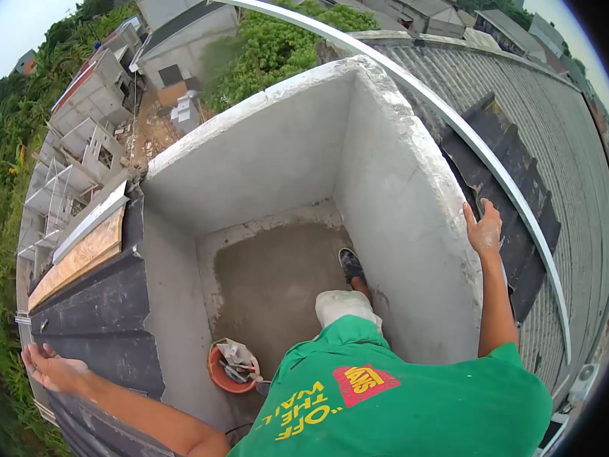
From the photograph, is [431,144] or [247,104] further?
[247,104]

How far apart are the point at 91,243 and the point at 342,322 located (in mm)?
1024

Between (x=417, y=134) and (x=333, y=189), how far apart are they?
0.832m

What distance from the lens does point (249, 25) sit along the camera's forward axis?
409.8cm

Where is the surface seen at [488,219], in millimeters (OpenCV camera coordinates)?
(376, -15, 363)

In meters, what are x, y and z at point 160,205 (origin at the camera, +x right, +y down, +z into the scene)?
(-0.638, -0.099, 0.897)

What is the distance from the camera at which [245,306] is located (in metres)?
1.286

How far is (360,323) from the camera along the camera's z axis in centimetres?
49.7

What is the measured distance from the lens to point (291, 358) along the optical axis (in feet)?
1.665

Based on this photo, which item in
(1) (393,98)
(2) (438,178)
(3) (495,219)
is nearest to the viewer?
(3) (495,219)

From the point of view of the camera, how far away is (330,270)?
1.324m

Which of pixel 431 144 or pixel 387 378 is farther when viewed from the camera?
pixel 431 144

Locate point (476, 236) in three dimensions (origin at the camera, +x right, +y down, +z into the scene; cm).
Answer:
(34.2, 1.9, 37.1)

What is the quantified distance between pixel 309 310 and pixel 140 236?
95.8cm

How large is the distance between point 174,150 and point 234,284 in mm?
873

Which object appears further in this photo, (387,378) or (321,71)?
(321,71)

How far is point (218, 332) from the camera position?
123.0 cm

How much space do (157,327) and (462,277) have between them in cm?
102.5

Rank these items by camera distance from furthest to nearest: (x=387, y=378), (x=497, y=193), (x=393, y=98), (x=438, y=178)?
(x=497, y=193), (x=393, y=98), (x=438, y=178), (x=387, y=378)

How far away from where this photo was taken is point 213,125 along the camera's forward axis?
68.5 cm

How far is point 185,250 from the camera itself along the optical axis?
47.42 inches

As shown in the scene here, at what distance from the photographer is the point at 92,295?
0.690m

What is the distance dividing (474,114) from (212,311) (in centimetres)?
181.1
